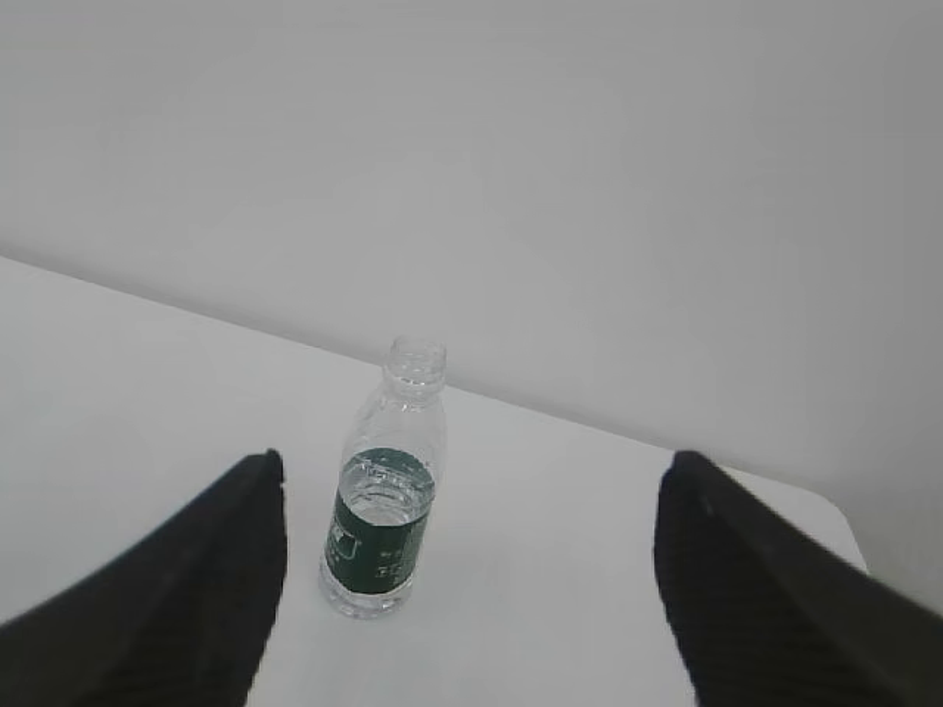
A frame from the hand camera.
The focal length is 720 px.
Is the bottle located on the left relative to the gripper in this image? Reply YES or NO.
=> YES.
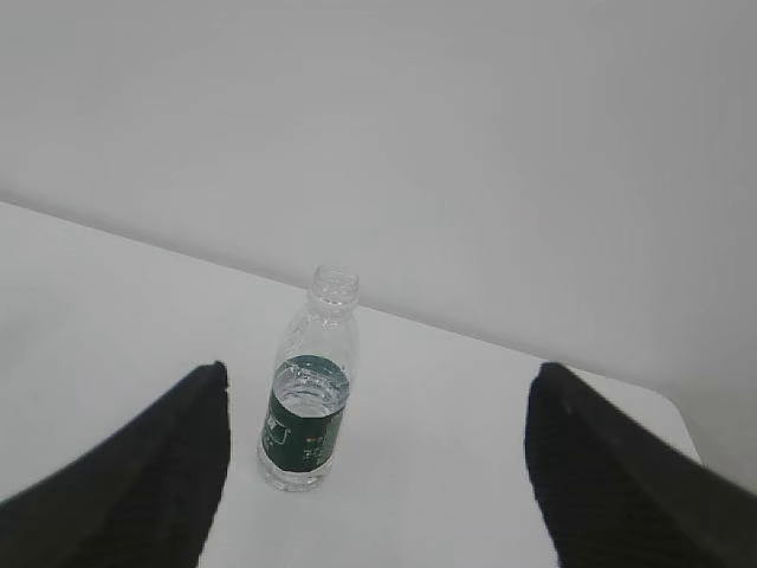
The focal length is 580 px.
Is the bottle located on the left relative to the gripper in this image? Reply YES or NO.
=> YES.
